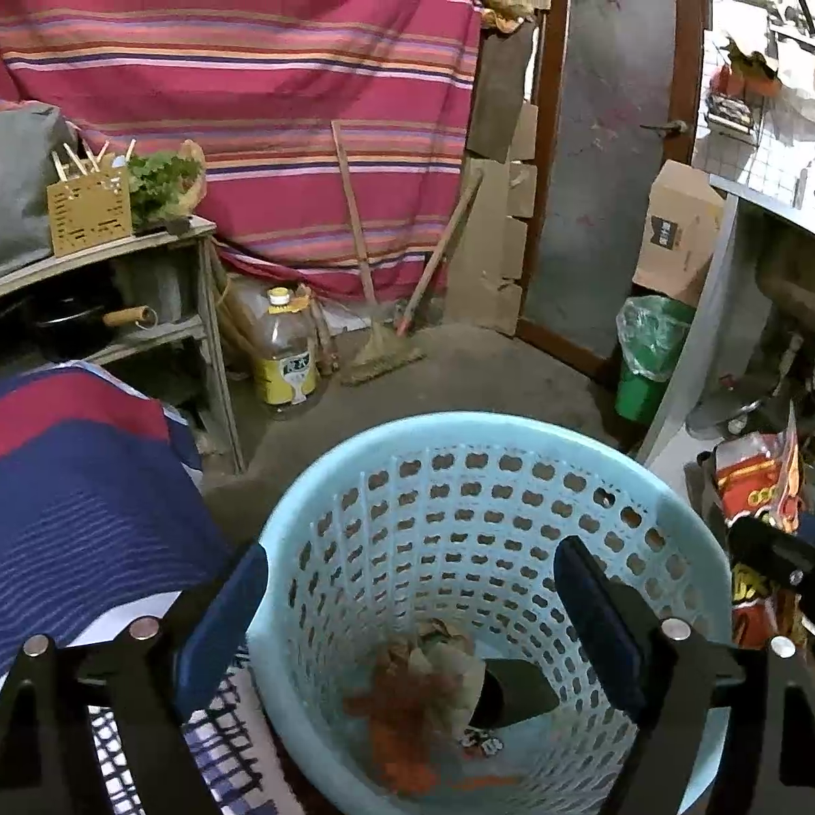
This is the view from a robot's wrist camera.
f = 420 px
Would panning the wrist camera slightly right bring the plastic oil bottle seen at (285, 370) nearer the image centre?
no
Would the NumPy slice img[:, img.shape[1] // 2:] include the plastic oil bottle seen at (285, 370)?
no
